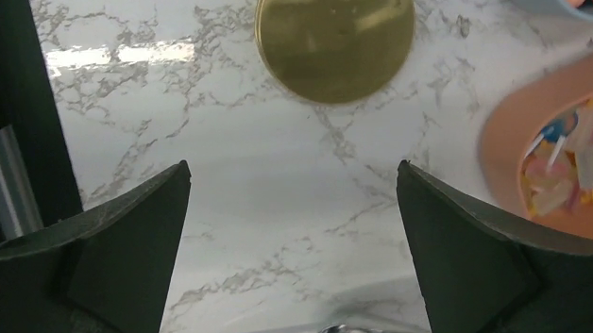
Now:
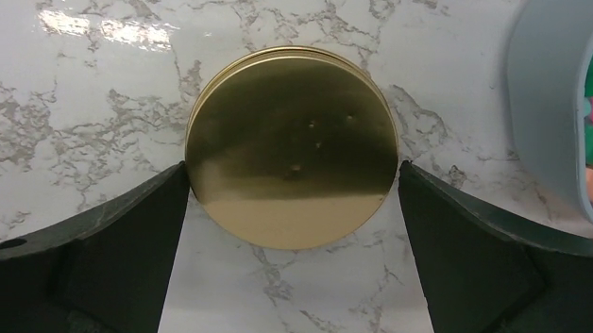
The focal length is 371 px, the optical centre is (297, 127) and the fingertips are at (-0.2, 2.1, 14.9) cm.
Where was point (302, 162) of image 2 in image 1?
[344, 28]
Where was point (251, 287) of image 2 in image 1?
[323, 152]
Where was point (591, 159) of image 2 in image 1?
out of view
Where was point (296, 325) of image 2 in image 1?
[364, 180]
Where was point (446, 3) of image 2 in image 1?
out of view
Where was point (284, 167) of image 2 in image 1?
[332, 33]
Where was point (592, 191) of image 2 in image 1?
out of view
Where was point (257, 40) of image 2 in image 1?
out of view
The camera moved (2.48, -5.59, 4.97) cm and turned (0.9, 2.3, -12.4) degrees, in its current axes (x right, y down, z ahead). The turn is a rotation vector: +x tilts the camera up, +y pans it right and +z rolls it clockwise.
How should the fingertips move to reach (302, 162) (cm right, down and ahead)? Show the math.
Same point in image 1: (344, 28)
Lens distortion: small
Without the rotation = (344, 28) rotated by (-0.9, -2.3, 12.4) degrees = (348, 45)
Disparity in y = 45 − 162 = -117 px
Pixels from centre = 45 − 127 = -82 px
Depth = (focal length × move down − pixels from centre × move ahead) ÷ disparity = (371 × (-5.59) − (-82) × 4.97) ÷ (-117) = (-2073.89 − (-407.54)) ÷ (-117) = -1666.35 ÷ (-117) = 14.2 cm
Right of the camera = (x − centre x) × depth ÷ focal length = (302 − 297) × 14.2 ÷ 371 = 0.2 cm
Down from the camera = (y − centre y) × depth ÷ focal length = (162 − 127) × 14.2 ÷ 371 = 1.3 cm
Offset = (right, down, depth) − fingertips = (0.2, 1.3, 14.2) − (-0.2, 2.1, 14.9) = (0.4, -0.8, -0.7) cm
If I closed now, would that point be between the fingertips? yes
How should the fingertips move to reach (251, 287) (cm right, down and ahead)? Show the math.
Same point in image 1: (323, 152)
Lens distortion: small
Without the rotation = (323, 152) rotated by (-0.9, -2.3, 12.4) degrees = (302, 161)
Disparity in y = 161 − 287 = -126 px
Pixels from centre = 161 − 127 = 34 px
Depth = (focal length × move down − pixels from centre × move ahead) ÷ disparity = (371 × (-5.59) − 34 × 4.97) ÷ (-126) = (-2073.89 − 168.98) ÷ (-126) = -2242.87 ÷ (-126) = 17.8 cm
Right of the camera = (x − centre x) × depth ÷ focal length = (251 − 297) × 17.8 ÷ 371 = -2.2 cm
Down from the camera = (y − centre y) × depth ÷ focal length = (287 − 127) × 17.8 ÷ 371 = 7.7 cm
Offset = (right, down, depth) − fingertips = (-2.2, 7.7, 17.8) − (-0.2, 2.1, 14.9) = (-2.0, 5.6, 2.9) cm
If I closed now, would that point be between the fingertips? no
